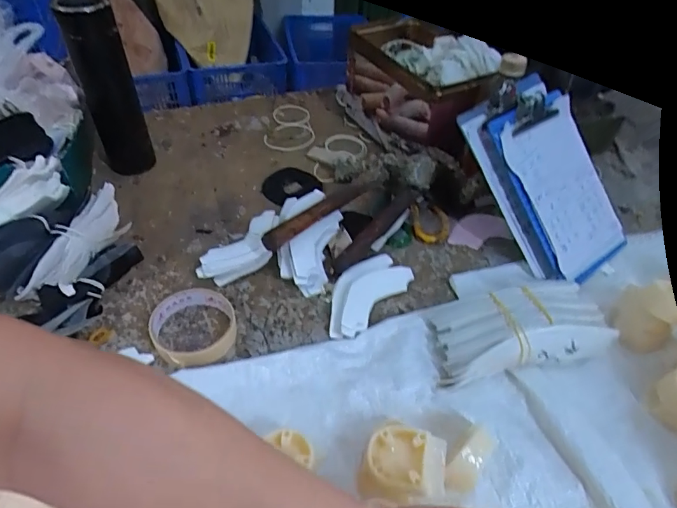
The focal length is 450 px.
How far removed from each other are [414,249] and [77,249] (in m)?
0.394

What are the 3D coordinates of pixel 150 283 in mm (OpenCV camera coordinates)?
(-218, 34, 518)

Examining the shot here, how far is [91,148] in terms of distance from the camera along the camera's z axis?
0.646 m

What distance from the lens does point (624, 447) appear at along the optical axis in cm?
42.2

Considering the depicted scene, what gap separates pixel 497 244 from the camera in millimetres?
602

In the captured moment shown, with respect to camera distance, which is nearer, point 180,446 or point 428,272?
point 180,446

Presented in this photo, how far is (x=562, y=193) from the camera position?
56.8 cm

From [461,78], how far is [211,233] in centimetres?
40.8

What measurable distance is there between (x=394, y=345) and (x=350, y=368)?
2.04 inches

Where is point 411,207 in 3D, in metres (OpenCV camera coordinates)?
(0.099, -0.064, 0.610)

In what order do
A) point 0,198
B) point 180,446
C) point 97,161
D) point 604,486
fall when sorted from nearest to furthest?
point 180,446 → point 604,486 → point 0,198 → point 97,161

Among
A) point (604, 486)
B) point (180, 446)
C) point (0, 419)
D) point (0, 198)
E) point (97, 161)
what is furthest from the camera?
point (97, 161)

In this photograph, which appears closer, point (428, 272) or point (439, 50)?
point (428, 272)

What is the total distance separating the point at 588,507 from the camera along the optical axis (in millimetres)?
373

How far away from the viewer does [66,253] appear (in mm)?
463

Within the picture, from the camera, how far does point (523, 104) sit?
566 millimetres

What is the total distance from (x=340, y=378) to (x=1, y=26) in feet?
2.229

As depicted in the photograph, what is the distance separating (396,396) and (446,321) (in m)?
0.098

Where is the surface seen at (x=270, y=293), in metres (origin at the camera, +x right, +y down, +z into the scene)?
(-0.079, 0.046, 0.521)

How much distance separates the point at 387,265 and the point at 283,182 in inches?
8.89

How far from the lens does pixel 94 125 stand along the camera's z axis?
0.616m

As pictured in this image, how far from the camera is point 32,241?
1.503 feet
